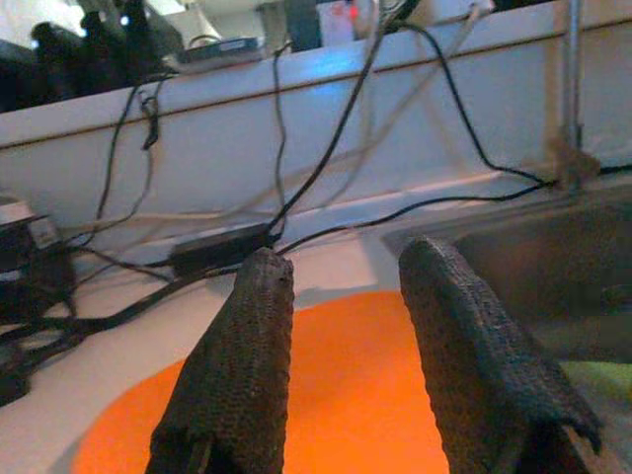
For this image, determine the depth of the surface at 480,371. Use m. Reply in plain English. Somewhere near 0.06 m.
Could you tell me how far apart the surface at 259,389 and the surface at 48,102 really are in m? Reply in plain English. Close to 0.65 m.
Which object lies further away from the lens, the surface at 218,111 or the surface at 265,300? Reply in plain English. Probably the surface at 218,111.
